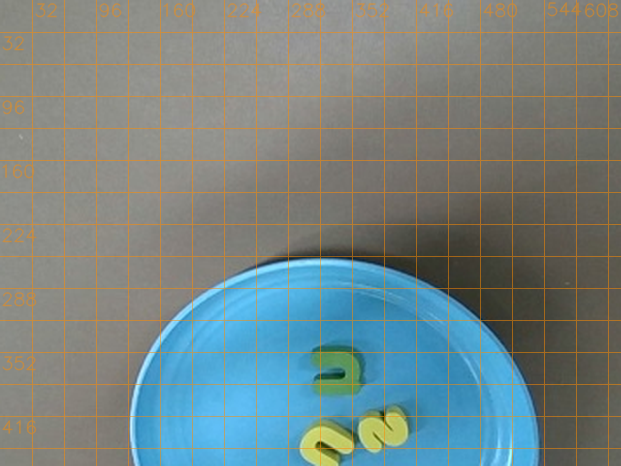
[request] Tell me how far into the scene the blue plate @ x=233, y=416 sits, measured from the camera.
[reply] 13.4 inches
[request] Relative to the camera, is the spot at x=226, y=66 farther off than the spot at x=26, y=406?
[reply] no
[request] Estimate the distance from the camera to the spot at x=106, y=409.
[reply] 13.8 inches
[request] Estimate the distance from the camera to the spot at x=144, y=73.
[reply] 12.1 inches
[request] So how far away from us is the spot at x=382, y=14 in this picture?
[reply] 11.5 inches
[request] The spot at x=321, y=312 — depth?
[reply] 12.6 inches
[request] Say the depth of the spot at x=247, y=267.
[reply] 12.8 inches
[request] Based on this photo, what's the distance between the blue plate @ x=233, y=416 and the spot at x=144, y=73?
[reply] 6.9 inches
